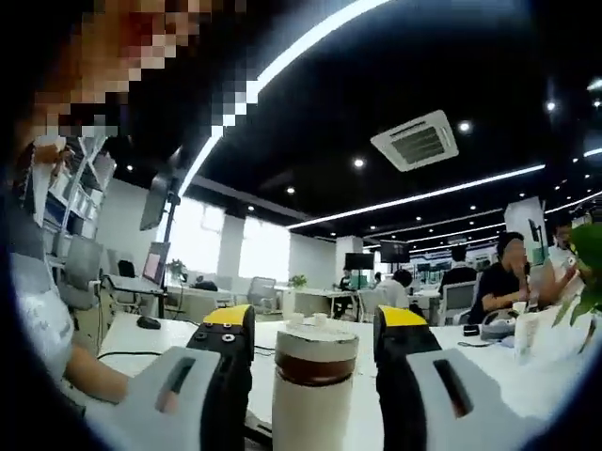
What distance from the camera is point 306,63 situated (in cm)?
158.8

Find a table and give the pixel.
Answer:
(541, 371)

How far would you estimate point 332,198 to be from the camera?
451.9 centimetres

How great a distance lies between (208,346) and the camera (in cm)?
6.2

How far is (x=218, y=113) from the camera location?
2192mm

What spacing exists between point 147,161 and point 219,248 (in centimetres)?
268.0

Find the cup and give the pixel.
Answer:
(308, 409)

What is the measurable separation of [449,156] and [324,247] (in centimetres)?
475.9

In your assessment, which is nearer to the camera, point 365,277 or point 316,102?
point 316,102

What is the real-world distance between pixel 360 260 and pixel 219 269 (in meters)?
3.23

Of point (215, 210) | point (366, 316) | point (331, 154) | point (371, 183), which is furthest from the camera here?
point (215, 210)

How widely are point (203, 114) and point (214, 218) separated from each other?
114.43 inches

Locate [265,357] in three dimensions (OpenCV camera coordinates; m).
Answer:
(-0.133, 0.410, 0.484)

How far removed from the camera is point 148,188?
3.34 m

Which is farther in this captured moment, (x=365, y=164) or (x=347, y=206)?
(x=347, y=206)

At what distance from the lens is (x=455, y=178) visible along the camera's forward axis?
3114mm

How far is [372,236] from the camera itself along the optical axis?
5877mm

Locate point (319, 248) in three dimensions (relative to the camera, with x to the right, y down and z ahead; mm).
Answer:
(297, 860, 6279)

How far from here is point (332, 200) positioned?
15.207 ft
